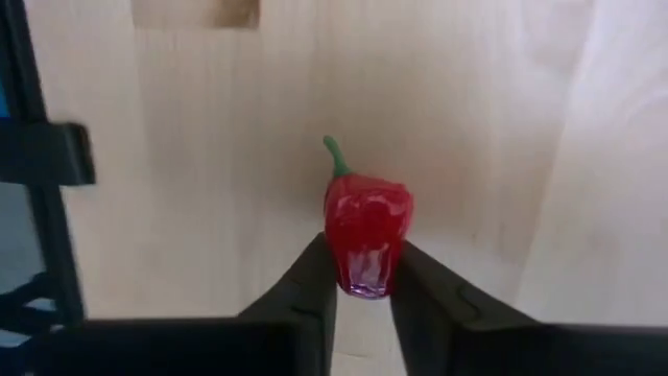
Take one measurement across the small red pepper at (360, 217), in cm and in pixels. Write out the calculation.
Real size ~ 2.2 cm
Edges: (324, 218), (410, 217)
Size in the image = sqrt((410 - 324)**2 + (218 - 217)**2) = 86 px
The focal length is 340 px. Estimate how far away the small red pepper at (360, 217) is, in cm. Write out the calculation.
Depth = focal length * real size / size in the image = 340 * 2.2 / 86 = 8.7 cm
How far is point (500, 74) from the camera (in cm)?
9.5
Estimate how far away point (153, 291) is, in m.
0.144
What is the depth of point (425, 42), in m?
0.096
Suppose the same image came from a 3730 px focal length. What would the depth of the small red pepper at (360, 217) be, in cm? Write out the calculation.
Depth = focal length * real size / size in the image = 3730 * 2.2 / 86 = 95.4 cm
